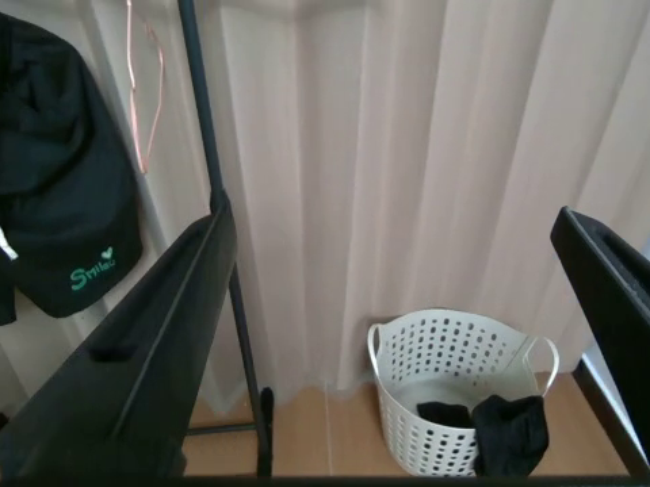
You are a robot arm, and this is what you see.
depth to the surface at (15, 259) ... 28.7 inches
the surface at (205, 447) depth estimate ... 50.2 inches
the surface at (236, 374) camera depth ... 52.8 inches
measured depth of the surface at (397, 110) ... 33.1 inches
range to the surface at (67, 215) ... 30.7 inches
